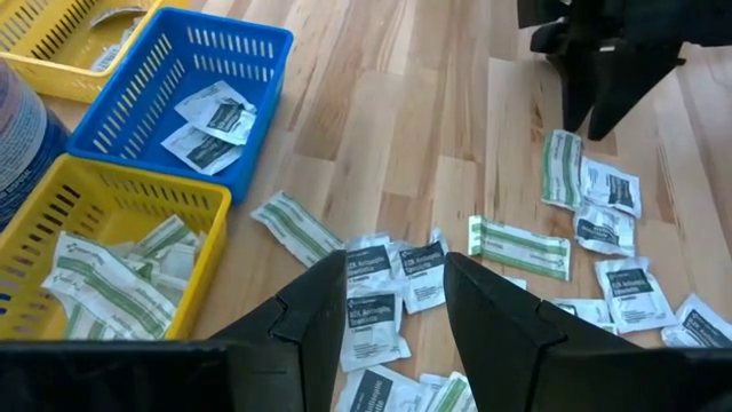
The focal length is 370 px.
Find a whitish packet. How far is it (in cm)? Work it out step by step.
Position in the image: (382, 390)
Endpoints: (343, 389), (429, 389)
Span in pixels = 429 − 343 = 86 px
Physical span ≈ 5.6 cm
Distance from the camera = focal length × physical span / span in pixels = 370 × 5.6 / 86 = 24.1 cm
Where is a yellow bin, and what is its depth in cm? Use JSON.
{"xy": [100, 200], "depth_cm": 26.2}
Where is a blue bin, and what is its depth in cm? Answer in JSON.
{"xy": [197, 49], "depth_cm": 32.6}
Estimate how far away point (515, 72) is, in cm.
39.4
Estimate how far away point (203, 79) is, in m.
0.339
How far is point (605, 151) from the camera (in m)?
0.357
